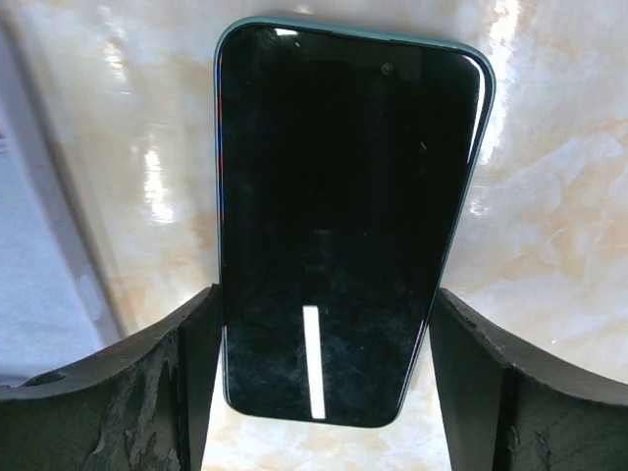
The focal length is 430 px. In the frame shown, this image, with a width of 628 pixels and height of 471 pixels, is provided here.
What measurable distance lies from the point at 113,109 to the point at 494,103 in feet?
0.365

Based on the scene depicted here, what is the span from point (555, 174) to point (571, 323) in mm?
63

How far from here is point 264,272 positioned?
0.138 meters

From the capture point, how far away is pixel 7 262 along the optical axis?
0.163 meters

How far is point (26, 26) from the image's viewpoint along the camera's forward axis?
120mm

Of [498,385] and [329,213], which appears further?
[329,213]

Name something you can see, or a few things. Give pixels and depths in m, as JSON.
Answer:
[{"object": "phone", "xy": [346, 226], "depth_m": 0.127}, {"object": "table", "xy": [611, 196], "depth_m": 0.127}]

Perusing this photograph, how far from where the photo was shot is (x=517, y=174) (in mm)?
127

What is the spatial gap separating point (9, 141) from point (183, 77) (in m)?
0.062

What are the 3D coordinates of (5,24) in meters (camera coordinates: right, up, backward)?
(-0.084, 0.058, -0.120)

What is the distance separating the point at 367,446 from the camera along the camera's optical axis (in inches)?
7.96

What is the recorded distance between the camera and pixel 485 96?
10.7 centimetres

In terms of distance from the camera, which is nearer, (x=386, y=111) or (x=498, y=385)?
(x=498, y=385)

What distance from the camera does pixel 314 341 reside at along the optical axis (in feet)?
0.490

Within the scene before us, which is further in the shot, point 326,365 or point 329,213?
point 326,365

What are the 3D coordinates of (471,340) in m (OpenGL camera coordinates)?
(0.038, -0.025, -0.099)

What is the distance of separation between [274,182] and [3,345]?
0.494 feet

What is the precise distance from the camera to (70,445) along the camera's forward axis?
0.198 ft
